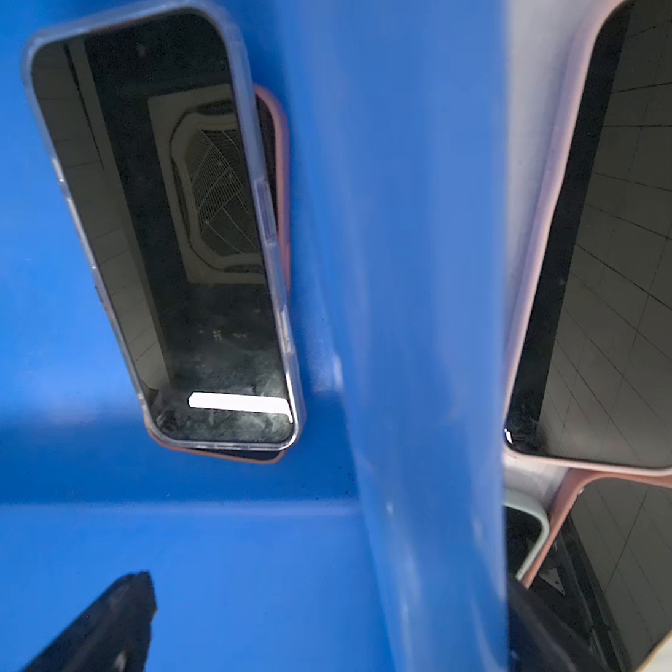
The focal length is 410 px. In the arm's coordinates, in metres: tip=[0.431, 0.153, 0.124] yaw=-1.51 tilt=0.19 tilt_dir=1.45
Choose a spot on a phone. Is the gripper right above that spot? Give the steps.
Phone: at (137, 77)
Where the gripper would land: (360, 396)
Error right in the image ≈ -0.070 m
Error up in the image ≈ 0.107 m
Image right, in the arm's axes = (cos(yaw), sin(yaw)) = (cos(-1.51), sin(-1.51)) = (0.061, -0.998)
Image up, in the arm's axes = (-sin(yaw), cos(yaw)) = (0.998, 0.061)
Move = error right × image right + error up × image up = -0.070 × (0.061, -0.998) + 0.107 × (0.998, 0.061) = (0.103, 0.076) m
New position = tip + move = (0.431, 0.153) + (0.103, 0.076) = (0.534, 0.229) m
Length of the move = √(0.103² + 0.076²) = 0.128 m
Lined up (within 0.02 m)? 0.128 ≥ 0.02, so no
